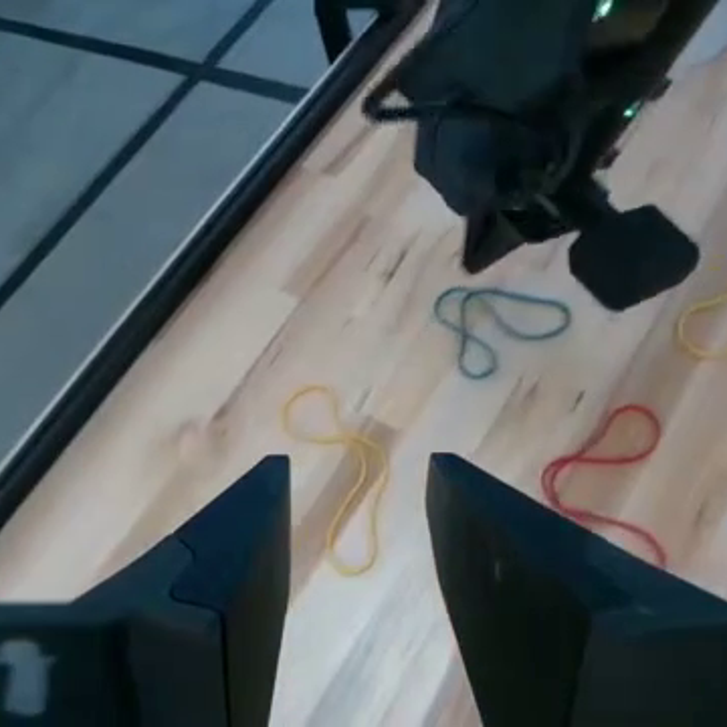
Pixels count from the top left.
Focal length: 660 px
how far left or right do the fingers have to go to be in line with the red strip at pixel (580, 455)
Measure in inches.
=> right 6.0
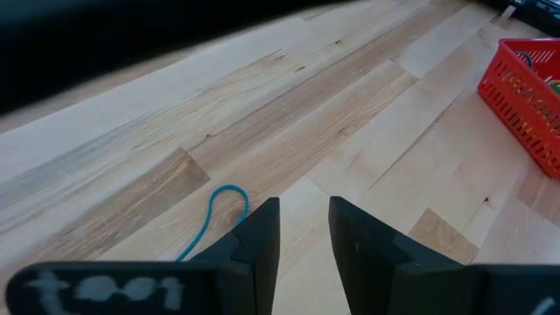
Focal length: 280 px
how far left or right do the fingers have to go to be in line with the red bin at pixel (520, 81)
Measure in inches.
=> right 9.0
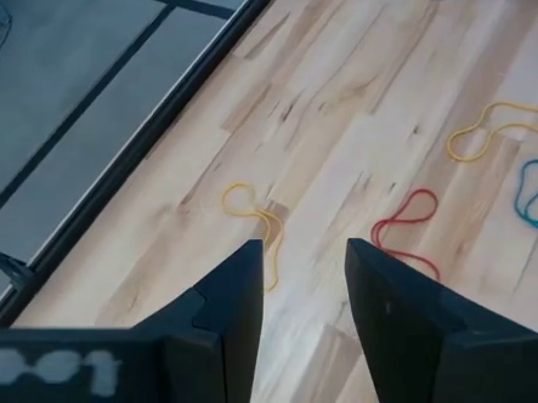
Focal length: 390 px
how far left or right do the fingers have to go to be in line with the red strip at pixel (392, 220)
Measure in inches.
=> right 4.4
